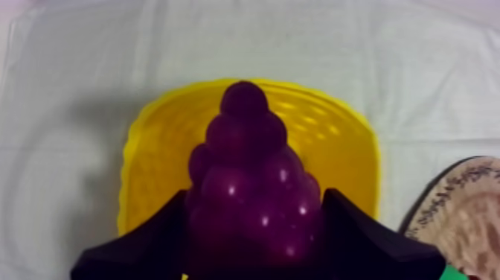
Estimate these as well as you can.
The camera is 312 mm above the table.
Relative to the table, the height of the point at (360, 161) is 93 mm.
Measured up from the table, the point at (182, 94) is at 115 mm.
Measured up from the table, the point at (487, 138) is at 0 mm.
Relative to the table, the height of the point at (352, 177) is 79 mm.
